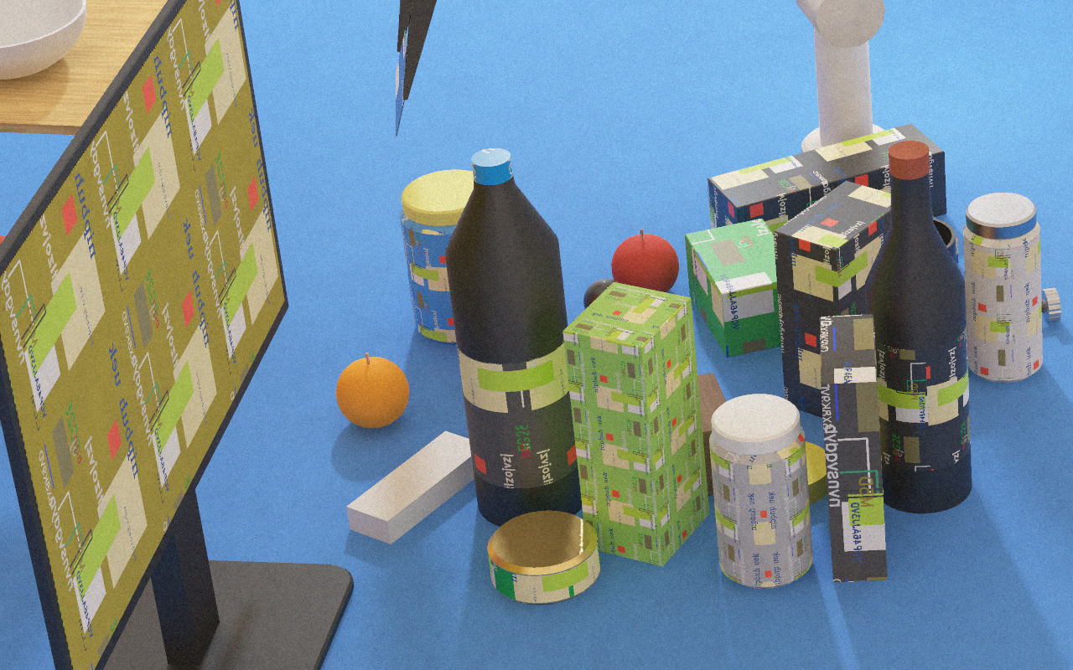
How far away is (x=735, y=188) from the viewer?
280.4 cm

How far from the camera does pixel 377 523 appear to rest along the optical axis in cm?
248.5

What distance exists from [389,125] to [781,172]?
482 millimetres

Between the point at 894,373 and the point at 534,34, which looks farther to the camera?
the point at 534,34

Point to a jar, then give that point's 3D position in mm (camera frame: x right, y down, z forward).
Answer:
(760,491), at (167, 116, 2332)

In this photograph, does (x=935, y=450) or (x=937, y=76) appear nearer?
(x=935, y=450)

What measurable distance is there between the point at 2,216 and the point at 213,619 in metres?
0.783

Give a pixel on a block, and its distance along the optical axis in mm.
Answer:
(413, 489), 2511 mm

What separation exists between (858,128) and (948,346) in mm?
554

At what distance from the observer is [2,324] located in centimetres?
194.2

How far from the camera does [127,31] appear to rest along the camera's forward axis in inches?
105.54

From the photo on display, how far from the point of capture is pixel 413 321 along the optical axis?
2.787 meters

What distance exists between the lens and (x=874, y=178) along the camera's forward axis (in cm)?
281.1

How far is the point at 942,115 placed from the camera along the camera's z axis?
9.930 ft

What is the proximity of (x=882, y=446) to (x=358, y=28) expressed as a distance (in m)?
1.087

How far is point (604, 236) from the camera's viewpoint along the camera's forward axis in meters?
2.886

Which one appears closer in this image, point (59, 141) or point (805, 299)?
point (805, 299)

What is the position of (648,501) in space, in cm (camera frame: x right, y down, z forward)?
(8.5, 12.7, 239.5)

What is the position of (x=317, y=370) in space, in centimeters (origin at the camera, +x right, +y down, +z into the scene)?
(-19.1, 3.1, 273.0)
